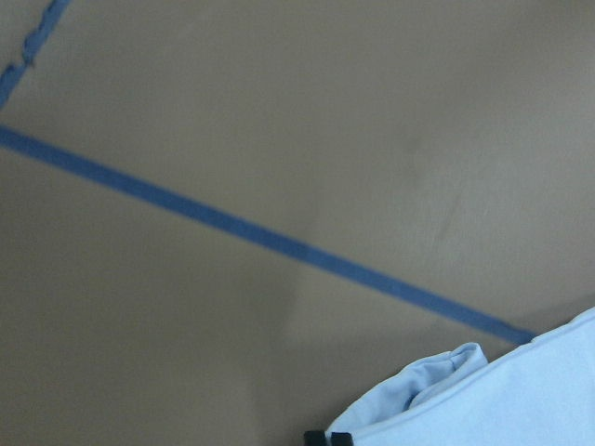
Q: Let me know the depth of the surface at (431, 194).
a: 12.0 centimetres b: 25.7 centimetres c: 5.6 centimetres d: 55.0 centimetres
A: b: 25.7 centimetres
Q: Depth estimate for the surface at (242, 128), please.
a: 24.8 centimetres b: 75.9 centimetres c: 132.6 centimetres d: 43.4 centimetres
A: a: 24.8 centimetres
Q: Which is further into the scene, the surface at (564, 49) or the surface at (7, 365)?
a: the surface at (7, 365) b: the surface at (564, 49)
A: b: the surface at (564, 49)
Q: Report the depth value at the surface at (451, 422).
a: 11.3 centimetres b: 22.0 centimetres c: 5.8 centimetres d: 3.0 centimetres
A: b: 22.0 centimetres
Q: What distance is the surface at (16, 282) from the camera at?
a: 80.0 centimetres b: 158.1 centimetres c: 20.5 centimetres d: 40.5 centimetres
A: c: 20.5 centimetres
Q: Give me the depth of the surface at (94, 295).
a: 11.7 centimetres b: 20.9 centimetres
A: b: 20.9 centimetres
